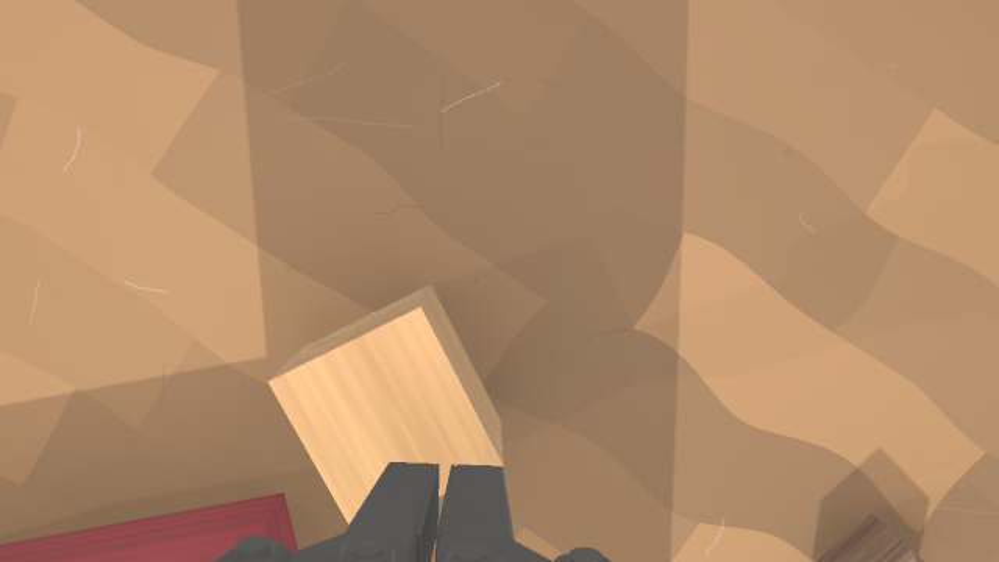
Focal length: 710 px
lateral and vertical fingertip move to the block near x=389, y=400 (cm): 1.2 left and 1.5 up
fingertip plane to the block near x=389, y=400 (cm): 1.3
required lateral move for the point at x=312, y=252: left
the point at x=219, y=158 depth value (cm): 16.5
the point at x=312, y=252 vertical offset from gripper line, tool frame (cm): 4.3 up
